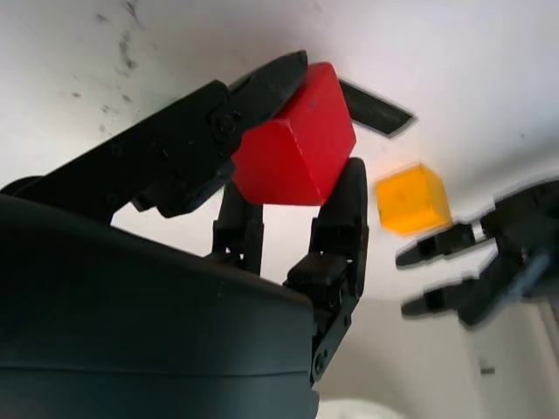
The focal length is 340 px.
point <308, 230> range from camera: 44 centimetres.
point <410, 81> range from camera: 21 centimetres.
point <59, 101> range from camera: 21 centimetres.
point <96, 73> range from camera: 19 centimetres.
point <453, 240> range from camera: 30 centimetres.
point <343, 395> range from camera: 119 centimetres.
